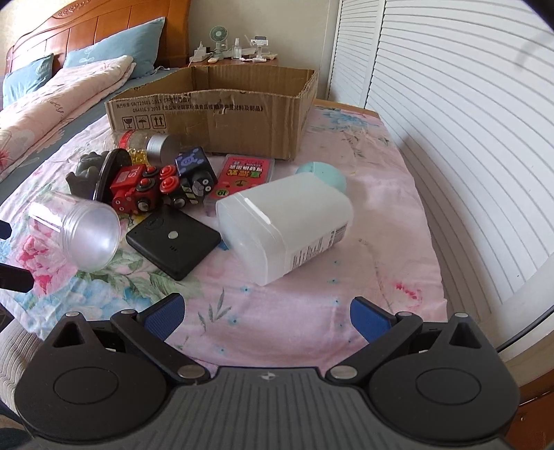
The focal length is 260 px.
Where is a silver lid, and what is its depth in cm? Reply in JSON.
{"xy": [161, 146], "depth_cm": 24.1}
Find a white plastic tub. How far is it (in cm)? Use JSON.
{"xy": [287, 225], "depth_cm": 15.8}
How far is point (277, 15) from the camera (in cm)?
108.1
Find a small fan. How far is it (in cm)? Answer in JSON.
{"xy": [219, 36], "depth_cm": 105.6}
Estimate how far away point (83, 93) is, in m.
0.68
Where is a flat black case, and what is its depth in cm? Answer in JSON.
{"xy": [173, 238], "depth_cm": 19.0}
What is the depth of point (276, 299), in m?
0.17
